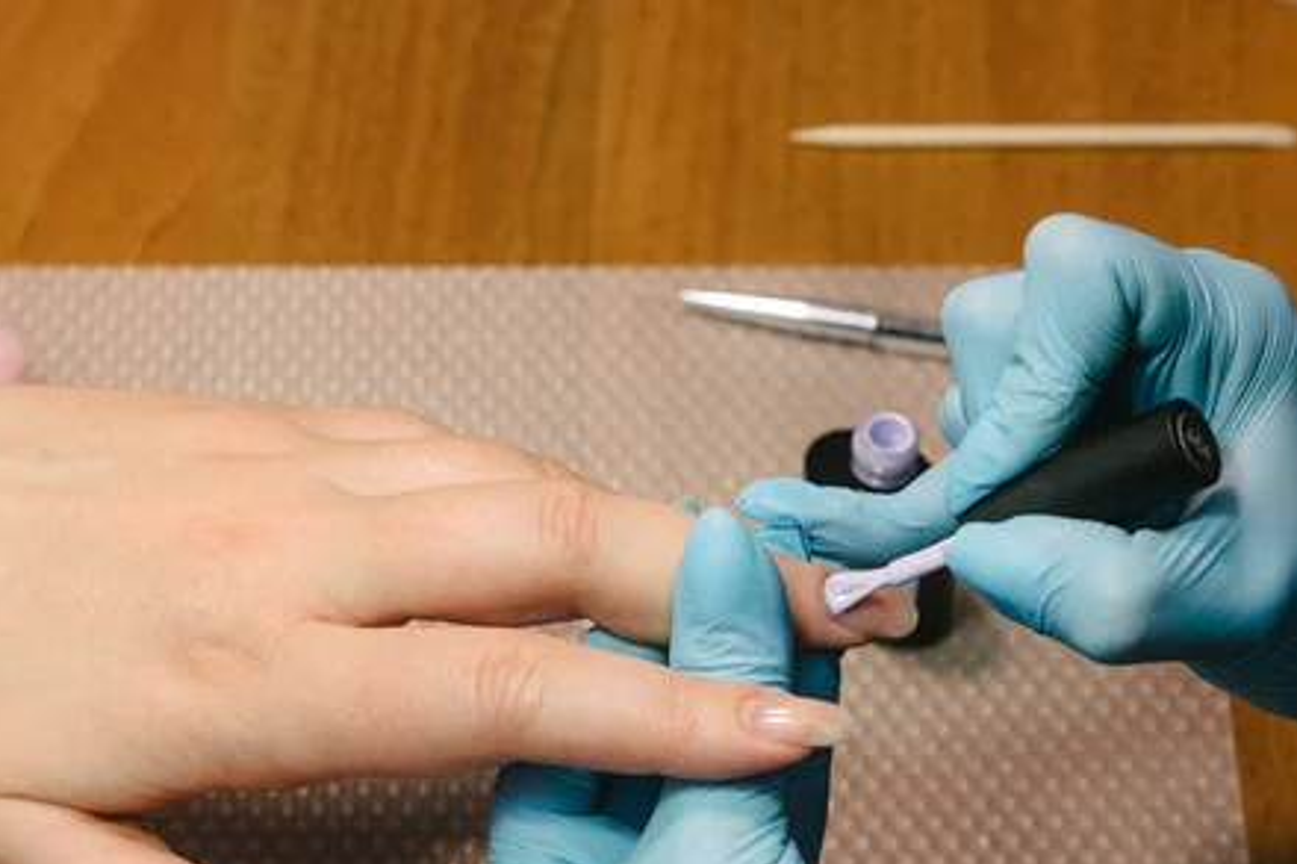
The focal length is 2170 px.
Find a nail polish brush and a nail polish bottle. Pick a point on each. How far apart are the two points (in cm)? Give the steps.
Nail polish brush: at (1077, 490), depth ≈ 29.6 cm
Nail polish bottle: at (885, 476), depth ≈ 36.2 cm
Gap in the image plane ≈ 2.3 cm
Depth gap = 36.2 − 29.6 = 6.6 cm
Distance = √(gap in the image plane² + depth gap²) = √(2.3² + 6.6²) = 7.0 cm
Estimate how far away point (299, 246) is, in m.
0.406
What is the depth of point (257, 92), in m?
0.416
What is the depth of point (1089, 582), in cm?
29.4
